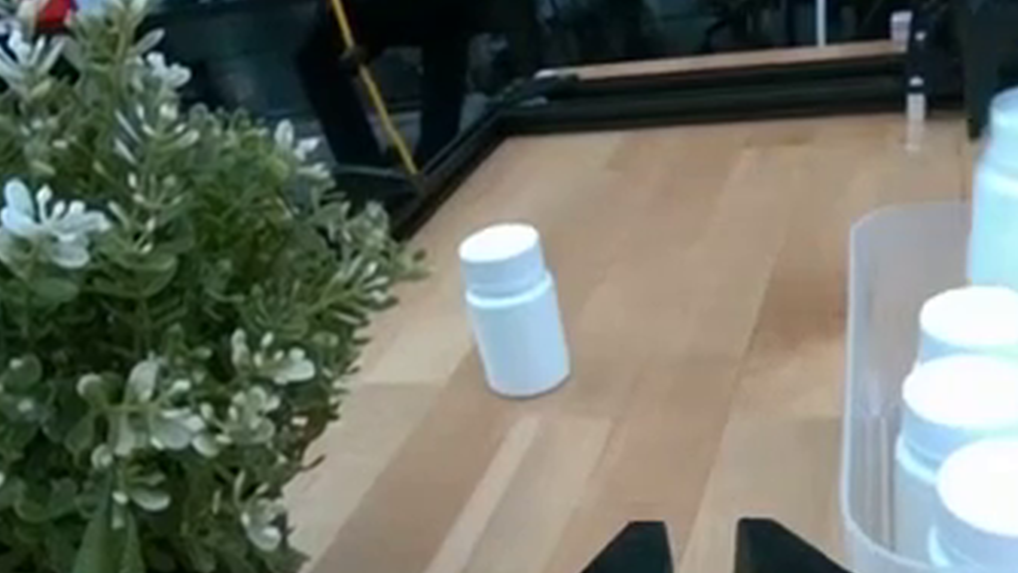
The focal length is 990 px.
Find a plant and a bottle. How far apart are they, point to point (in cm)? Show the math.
Plant: pixel (10, 284), depth ≈ 21.4 cm
Bottle: pixel (504, 269), depth ≈ 43.3 cm
Offset in the image plane ≈ 9.4 cm
Depth offset = 43.3 − 21.4 = 21.9 cm
Total distance = √(offset in the image plane² + depth offset²) = √(9.4² + 21.9²) = 23.8 cm
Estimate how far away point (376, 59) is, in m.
2.367
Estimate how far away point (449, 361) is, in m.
0.508
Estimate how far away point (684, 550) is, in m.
0.361
